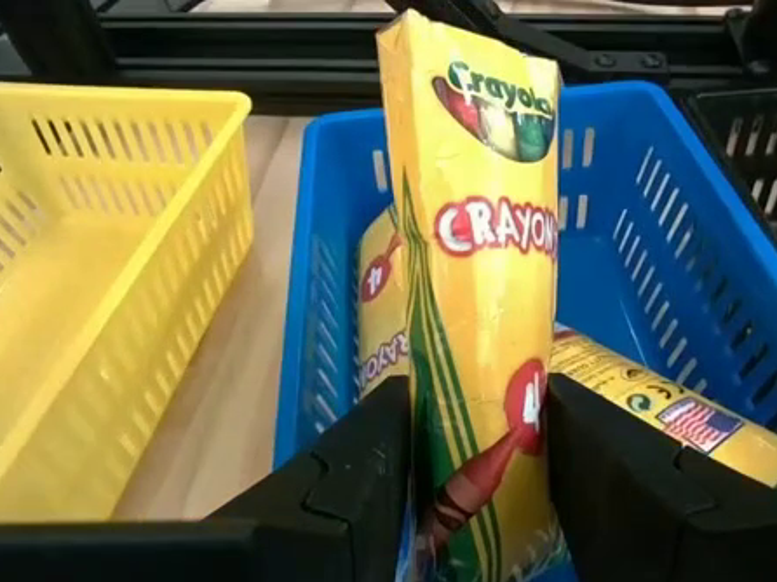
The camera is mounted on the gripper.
1. whats the distance to the blue bin @ (314, 297) from the gripper fingers
A) 115 mm B) 78 mm C) 53 mm
C)
2. By how much, and which way, is the yellow crayon box @ (471, 262) off to the side of the gripper? Roughly is fine.
5 mm to the left
3. Where does the yellow crayon box @ (471, 262) lie vertically with respect to the gripper's line of approach, according to the wrist camera?
A) 33 mm up B) 33 mm down
A)
